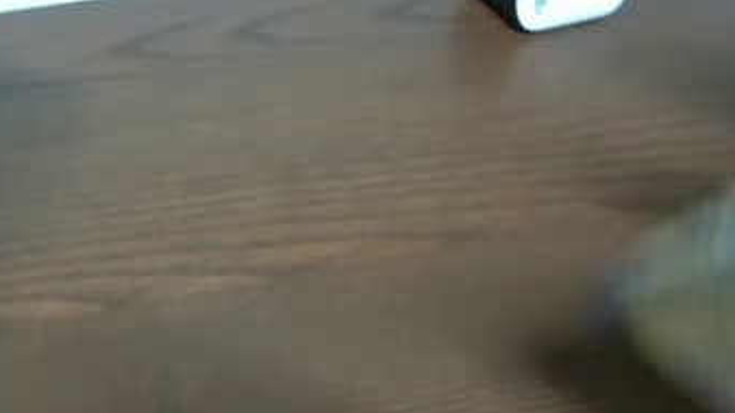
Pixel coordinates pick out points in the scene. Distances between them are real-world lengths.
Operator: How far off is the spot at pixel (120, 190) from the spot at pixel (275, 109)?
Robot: 107 millimeters
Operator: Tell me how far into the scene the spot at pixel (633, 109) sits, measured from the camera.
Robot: 420 millimeters
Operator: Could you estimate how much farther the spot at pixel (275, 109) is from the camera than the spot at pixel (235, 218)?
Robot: 74 millimeters
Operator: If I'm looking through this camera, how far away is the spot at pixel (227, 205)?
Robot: 363 millimeters
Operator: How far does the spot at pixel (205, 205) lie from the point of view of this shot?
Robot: 364 millimeters
